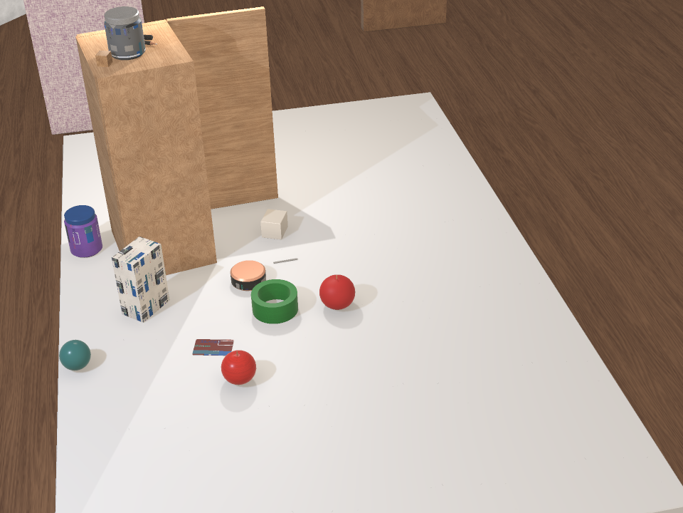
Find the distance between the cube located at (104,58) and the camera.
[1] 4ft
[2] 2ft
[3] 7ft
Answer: [3]
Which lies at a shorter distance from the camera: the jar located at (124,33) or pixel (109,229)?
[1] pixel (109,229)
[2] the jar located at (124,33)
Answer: [2]
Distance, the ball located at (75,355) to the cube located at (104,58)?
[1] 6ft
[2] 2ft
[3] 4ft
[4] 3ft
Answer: [2]
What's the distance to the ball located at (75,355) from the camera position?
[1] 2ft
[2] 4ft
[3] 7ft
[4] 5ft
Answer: [3]
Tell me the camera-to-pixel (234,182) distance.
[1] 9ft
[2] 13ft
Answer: [1]
